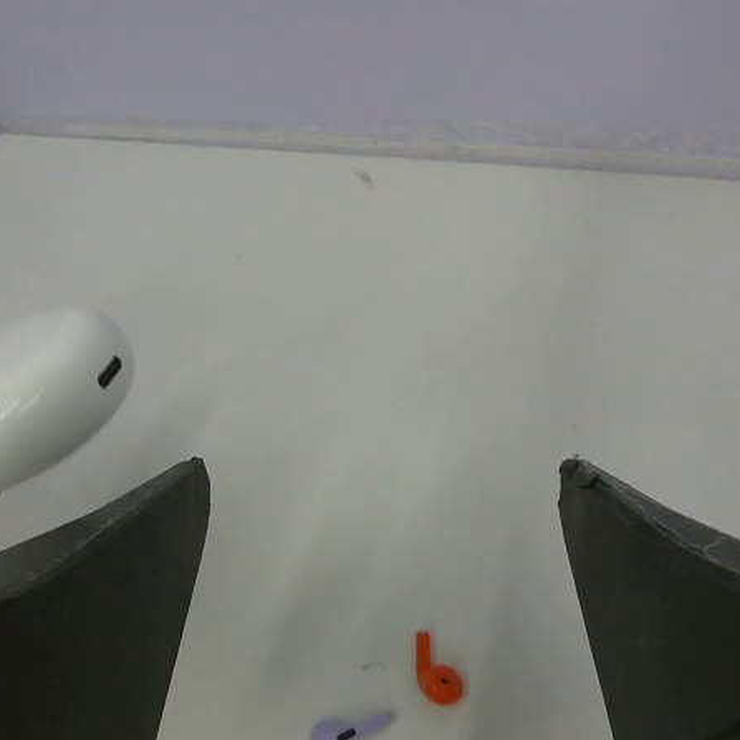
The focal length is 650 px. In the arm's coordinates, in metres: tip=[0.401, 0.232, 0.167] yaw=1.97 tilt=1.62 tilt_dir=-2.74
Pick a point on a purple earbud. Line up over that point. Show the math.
Purple earbud: pixel (333, 737)
Where the gripper would land: (436, 679)
Offset right in the picture ≈ -0.040 m
Offset up in the picture ≈ -0.020 m
Picture right, in the arm's axes = (cos(yaw), sin(yaw)) = (cos(1.97), sin(1.97)) = (-0.389, 0.921)
Picture up, in the arm's axes = (-sin(yaw), cos(yaw)) = (-0.921, -0.389)
Move = offset right * picture right + offset up * picture up = -0.040 * (-0.389, 0.921) + (-0.020) * (-0.921, -0.389) = (0.034, -0.029) m
Target = tip + move = (0.401, 0.232) + (0.034, -0.029) = (0.435, 0.203) m
Distance to move = sqrt(0.034^2 + (-0.029)^2) = 0.045 m
Lined up before the move (within 0.02 m)? 0.045 >= 0.02, so no
